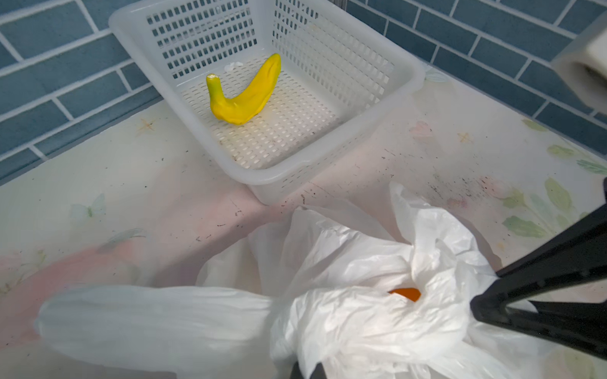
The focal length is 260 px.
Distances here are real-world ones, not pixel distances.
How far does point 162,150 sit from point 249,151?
0.128m

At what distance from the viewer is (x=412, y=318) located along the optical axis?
10.8 cm

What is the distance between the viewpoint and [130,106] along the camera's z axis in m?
0.455

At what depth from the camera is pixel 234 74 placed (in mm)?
479

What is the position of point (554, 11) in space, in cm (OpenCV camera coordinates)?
(37.3, -24.3, 41.7)

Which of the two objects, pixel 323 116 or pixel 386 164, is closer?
pixel 386 164

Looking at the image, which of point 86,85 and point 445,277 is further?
point 86,85

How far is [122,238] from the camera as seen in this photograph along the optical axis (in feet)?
1.026

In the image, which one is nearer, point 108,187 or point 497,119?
point 108,187

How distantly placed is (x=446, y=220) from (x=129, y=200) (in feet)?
1.208

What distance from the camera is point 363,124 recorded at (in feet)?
0.899

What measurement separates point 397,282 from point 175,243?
0.902ft

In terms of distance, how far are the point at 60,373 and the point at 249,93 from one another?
376 mm

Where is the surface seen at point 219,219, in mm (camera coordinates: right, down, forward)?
(-107, 38, 328)

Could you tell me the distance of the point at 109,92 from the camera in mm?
422

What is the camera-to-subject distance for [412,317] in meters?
0.108

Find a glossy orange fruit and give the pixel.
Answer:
(406, 294)

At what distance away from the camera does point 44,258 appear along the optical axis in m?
0.297
